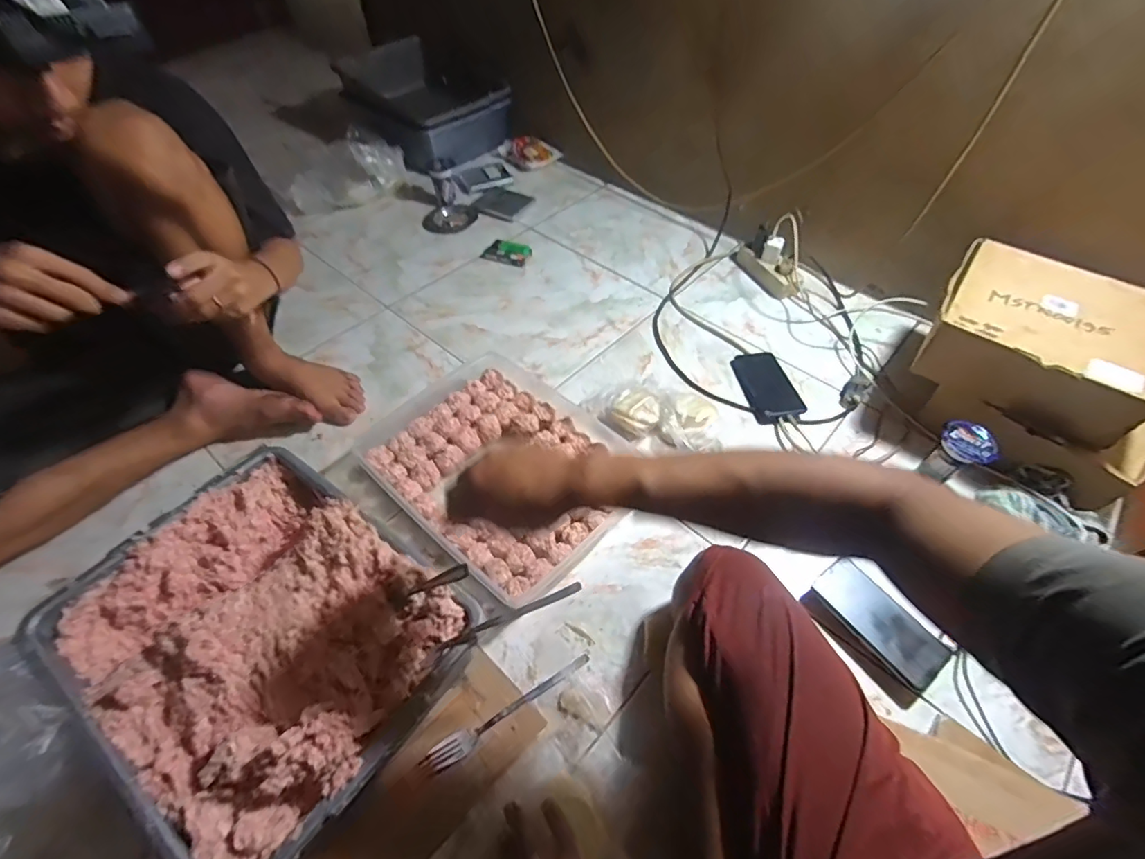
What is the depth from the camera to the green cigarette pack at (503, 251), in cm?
114.3
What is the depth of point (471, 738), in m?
0.584
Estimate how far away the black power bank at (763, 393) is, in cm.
90.4
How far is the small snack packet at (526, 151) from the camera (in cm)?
142.4
